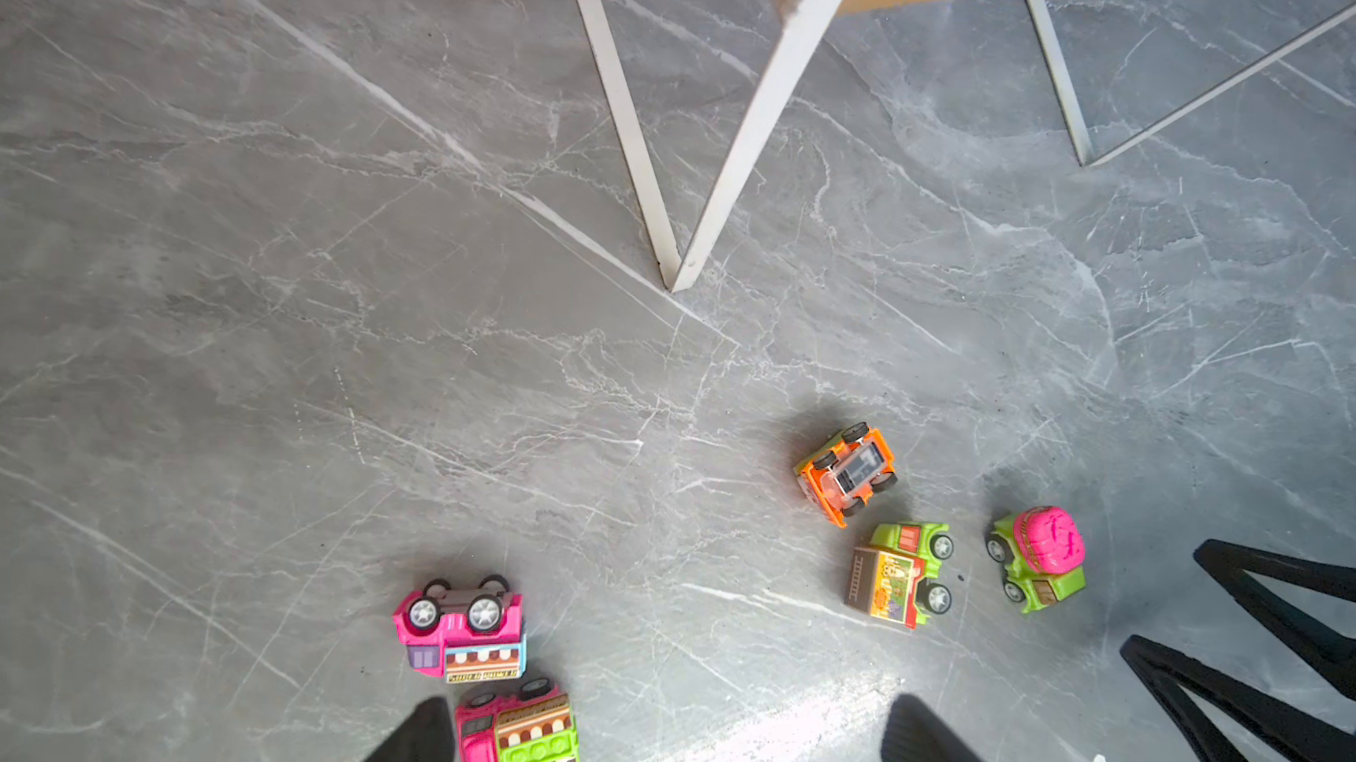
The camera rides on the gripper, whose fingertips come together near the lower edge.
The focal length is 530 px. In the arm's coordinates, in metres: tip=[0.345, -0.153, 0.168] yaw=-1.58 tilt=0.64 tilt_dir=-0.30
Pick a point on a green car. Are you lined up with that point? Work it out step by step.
Green car: pixel (1031, 589)
Where the gripper would land if it went straight down: (599, 593)
Error right in the picture ≈ 0.222 m
Error up in the picture ≈ -0.004 m
Picture right, in the arm's axes = (cos(yaw), sin(yaw)) = (cos(-1.58), sin(-1.58)) = (-0.009, -1.000)
Picture up, in the arm's axes = (-sin(yaw), cos(yaw)) = (1.000, -0.009)
Move = error right · picture right + error up · picture up = 0.222 · (-0.009, -1.000) + (-0.004) · (1.000, -0.009) = (-0.006, -0.222) m
Goal = tip + move = (0.345, -0.153) + (-0.006, -0.222) = (0.339, -0.375) m
Length of the move = √((-0.006)² + (-0.222)²) = 0.222 m
Lined up (within 0.02 m)? 0.222 ≥ 0.02, so no
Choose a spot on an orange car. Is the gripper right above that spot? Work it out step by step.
Orange car: pixel (847, 471)
Where the gripper would land if it went straight down: (599, 593)
Error right in the picture ≈ 0.111 m
Error up in the picture ≈ 0.051 m
Picture right, in the arm's axes = (cos(yaw), sin(yaw)) = (cos(-1.58), sin(-1.58)) = (-0.009, -1.000)
Picture up, in the arm's axes = (-sin(yaw), cos(yaw)) = (1.000, -0.009)
Move = error right · picture right + error up · picture up = 0.111 · (-0.009, -1.000) + 0.051 · (1.000, -0.009) = (0.050, -0.111) m
Goal = tip + move = (0.345, -0.153) + (0.050, -0.111) = (0.395, -0.264) m
Length of the move = √(0.050² + (-0.111)²) = 0.122 m
Lined up (within 0.02 m)? 0.122 ≥ 0.02, so no
